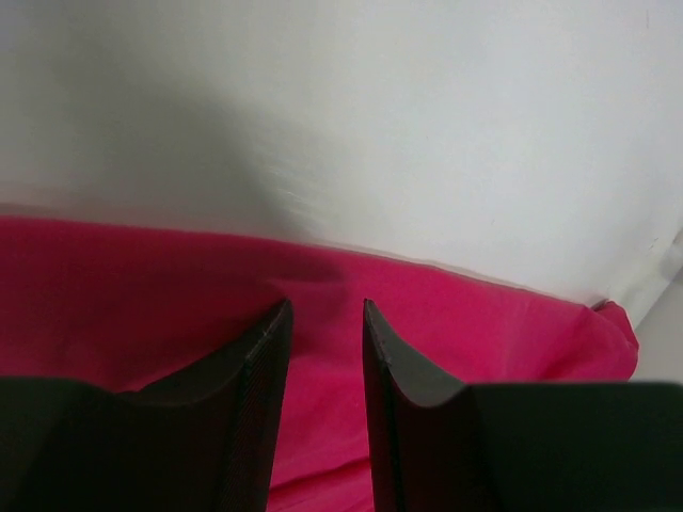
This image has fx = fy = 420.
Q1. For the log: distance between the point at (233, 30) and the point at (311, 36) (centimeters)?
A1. 2.1 centimeters

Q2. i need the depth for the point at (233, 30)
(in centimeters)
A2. 9.4 centimeters

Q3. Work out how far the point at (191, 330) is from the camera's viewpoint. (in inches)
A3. 5.0 inches

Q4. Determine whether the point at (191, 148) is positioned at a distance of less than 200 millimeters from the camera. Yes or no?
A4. Yes

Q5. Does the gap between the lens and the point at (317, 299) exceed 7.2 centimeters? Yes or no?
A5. Yes

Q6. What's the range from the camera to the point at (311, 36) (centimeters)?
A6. 10.6 centimeters

